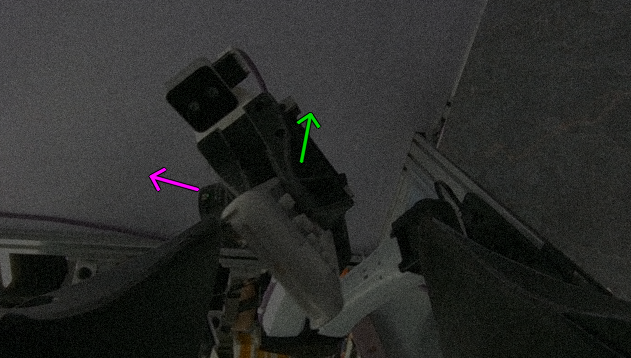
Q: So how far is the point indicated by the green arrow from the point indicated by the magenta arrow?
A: 0.300 meters
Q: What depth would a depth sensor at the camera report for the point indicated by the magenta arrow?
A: 0.697 meters
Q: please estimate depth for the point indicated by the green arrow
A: 0.701 meters
